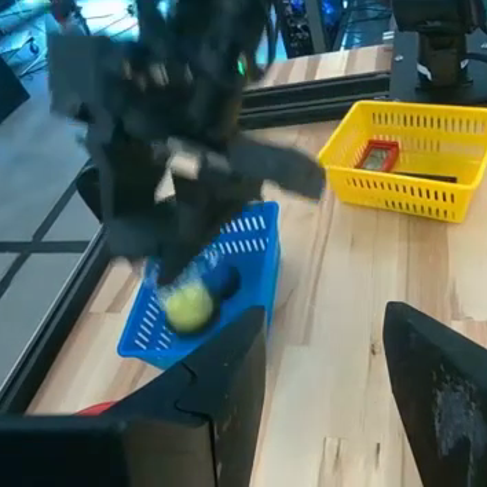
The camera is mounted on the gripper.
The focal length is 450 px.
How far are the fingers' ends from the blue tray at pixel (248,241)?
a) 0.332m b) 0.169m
a)
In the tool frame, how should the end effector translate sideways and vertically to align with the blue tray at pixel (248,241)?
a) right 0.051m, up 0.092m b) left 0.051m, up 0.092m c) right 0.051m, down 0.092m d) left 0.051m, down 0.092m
d)
